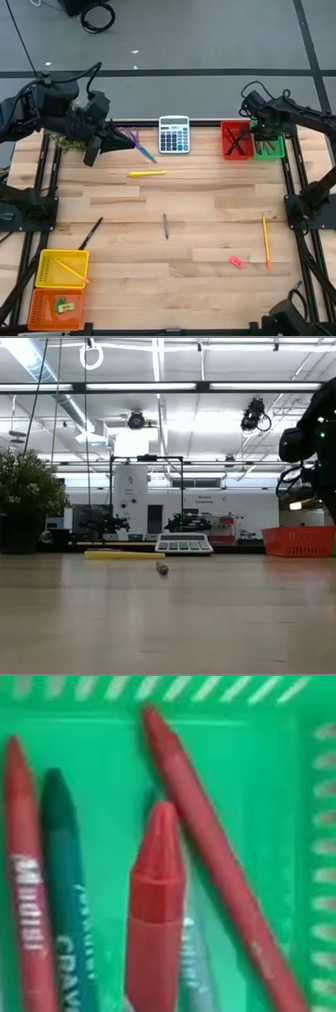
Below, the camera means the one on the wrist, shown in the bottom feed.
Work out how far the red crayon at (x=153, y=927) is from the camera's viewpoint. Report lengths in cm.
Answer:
9.6 cm
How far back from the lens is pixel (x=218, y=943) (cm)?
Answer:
17.5 cm
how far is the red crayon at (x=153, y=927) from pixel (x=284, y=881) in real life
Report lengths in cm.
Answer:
9.1 cm
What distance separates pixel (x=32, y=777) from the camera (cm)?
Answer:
15.8 cm
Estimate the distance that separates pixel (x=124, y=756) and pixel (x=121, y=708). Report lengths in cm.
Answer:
1.1 cm
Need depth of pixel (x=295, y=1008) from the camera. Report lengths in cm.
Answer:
17.2 cm
